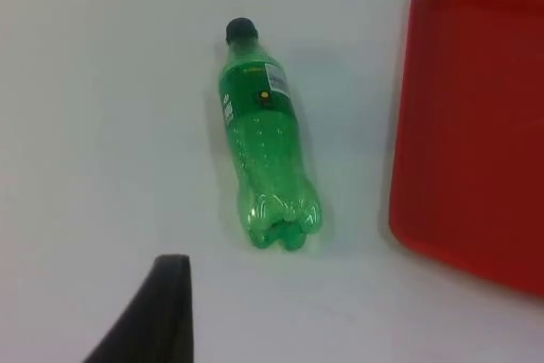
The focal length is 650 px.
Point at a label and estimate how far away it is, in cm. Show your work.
Position in the image: (252, 87)
Opposite edges: (219, 96), (288, 87)
Size in pixels = √((288 - 219)² + (96 - 87)²) = 70 px
True size ≈ 5.8 cm
Depth = focal length · true size / size in pixels = 650 · 5.8 / 70 = 53.9 cm
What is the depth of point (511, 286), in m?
0.45
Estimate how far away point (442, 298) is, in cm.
46.7
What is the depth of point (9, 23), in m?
0.68
